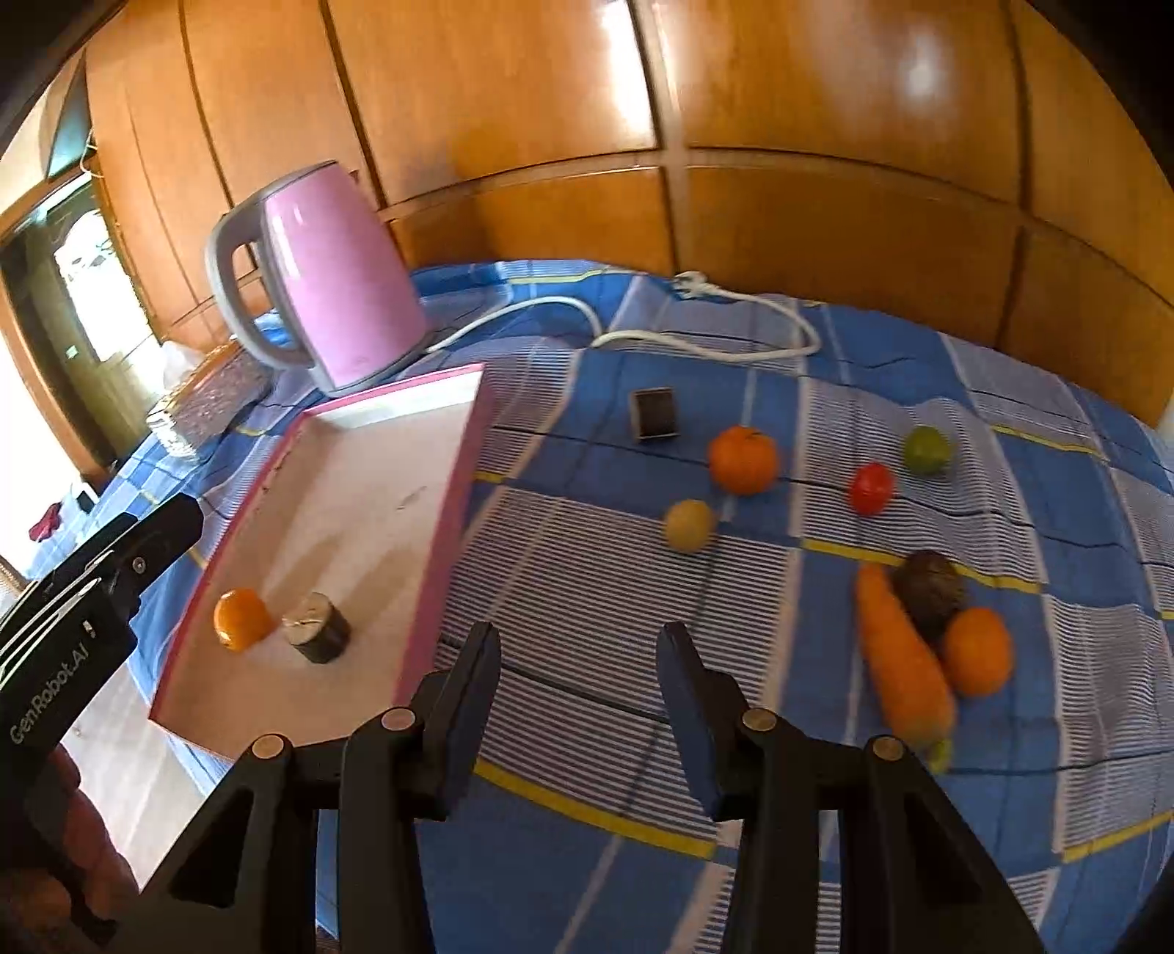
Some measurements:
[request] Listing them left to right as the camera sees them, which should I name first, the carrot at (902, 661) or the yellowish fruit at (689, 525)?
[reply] The yellowish fruit
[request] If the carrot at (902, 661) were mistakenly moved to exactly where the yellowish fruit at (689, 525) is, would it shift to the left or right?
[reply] Left
